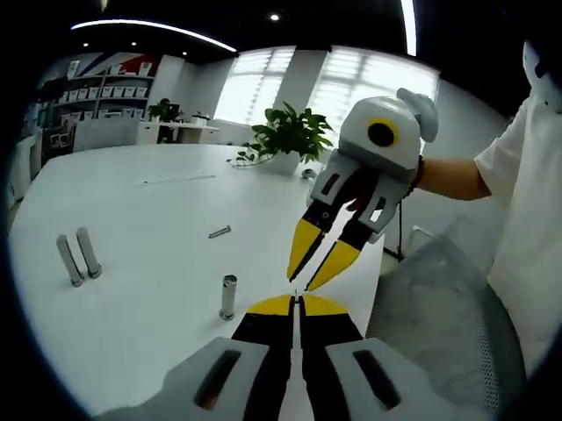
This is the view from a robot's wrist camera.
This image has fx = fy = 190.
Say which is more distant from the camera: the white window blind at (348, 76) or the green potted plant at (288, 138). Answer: white window blind
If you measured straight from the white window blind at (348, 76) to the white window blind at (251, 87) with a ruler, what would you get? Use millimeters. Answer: 1918
